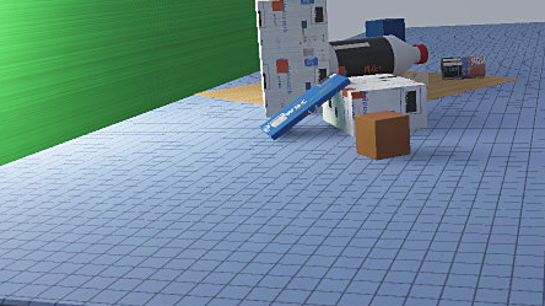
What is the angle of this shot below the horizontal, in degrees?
13°.
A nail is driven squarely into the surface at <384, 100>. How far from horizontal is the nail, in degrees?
0°.
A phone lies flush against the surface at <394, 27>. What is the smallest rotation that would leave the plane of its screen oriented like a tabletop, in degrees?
89°.
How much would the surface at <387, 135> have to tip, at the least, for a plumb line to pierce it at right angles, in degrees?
90°.
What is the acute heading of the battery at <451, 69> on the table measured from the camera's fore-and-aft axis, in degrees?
84°.
